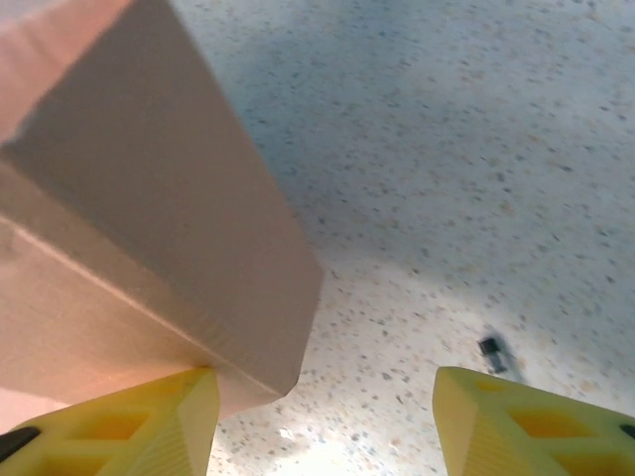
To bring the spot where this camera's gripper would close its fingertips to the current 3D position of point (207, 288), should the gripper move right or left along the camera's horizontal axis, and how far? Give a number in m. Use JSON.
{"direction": "left", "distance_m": 0.025}

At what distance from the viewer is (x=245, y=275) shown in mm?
96

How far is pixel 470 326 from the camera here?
0.594 ft

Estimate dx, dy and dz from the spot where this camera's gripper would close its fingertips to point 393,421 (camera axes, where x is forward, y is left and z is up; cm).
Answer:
(9.3, -3.4, -5.2)

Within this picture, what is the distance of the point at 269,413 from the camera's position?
215 mm

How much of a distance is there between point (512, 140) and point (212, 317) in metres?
0.175

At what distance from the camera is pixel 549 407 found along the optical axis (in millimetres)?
70

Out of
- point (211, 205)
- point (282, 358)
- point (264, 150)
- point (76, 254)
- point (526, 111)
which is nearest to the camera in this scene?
point (76, 254)

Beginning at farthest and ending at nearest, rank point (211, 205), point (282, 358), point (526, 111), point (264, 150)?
point (264, 150) > point (526, 111) > point (282, 358) > point (211, 205)

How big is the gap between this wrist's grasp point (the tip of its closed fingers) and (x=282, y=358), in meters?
0.023

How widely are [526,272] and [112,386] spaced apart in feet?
0.554

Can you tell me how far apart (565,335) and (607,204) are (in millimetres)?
60

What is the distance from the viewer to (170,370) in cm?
9.5

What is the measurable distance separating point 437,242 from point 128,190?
0.163 metres

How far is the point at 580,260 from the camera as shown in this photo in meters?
0.168

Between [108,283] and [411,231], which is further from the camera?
[411,231]

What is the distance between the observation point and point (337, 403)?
0.200 meters

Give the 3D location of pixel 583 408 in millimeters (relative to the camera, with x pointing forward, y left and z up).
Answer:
(69, -48, -30)

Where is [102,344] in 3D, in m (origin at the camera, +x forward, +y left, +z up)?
(0.084, 0.047, -0.022)

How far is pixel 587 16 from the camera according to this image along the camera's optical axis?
190mm

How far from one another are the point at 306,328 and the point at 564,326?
0.377 feet

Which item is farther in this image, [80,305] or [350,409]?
[350,409]

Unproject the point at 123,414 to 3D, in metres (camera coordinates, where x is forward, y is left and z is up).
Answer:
(0.072, 0.037, -0.032)

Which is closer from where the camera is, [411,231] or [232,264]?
[232,264]

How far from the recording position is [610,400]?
0.499 ft

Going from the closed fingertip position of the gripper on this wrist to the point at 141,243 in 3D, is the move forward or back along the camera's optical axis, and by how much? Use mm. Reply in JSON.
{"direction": "back", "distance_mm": 28}

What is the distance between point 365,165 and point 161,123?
16.7 centimetres
